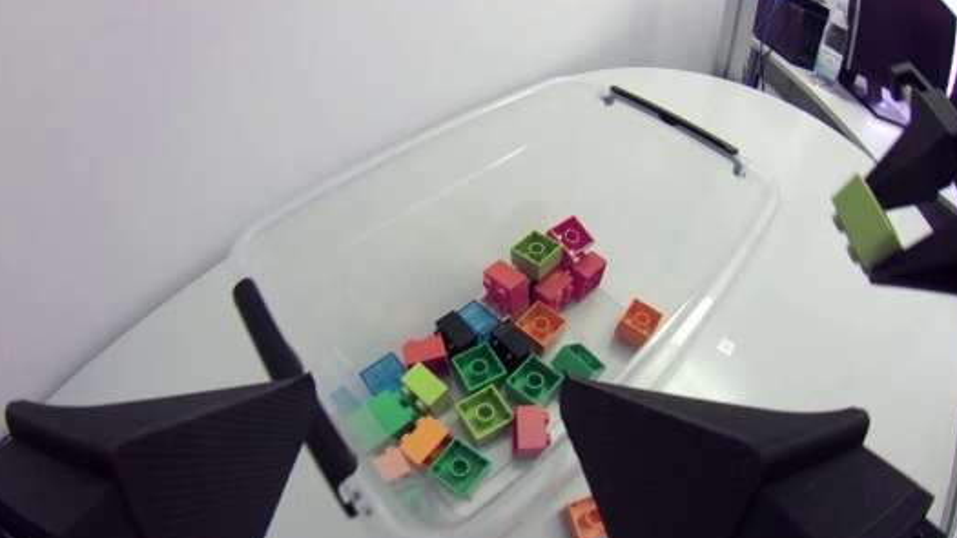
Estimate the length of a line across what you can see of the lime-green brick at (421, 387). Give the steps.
True size ≈ 4.2 cm
Endpoints: (406, 372), (446, 412)
Size in the image = √((446 − 406)² + (412 − 372)²) = 57 px
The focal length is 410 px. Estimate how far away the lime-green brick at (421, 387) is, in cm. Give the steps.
Depth = focal length × true size / size in the image = 410 × 4.2 / 57 = 30.2 cm
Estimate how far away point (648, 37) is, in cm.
79.3
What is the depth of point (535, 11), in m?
0.56
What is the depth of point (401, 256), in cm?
27.5
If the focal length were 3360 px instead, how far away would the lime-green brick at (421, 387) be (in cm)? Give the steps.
Depth = focal length × true size / size in the image = 3360 × 4.2 / 57 = 247.6 cm
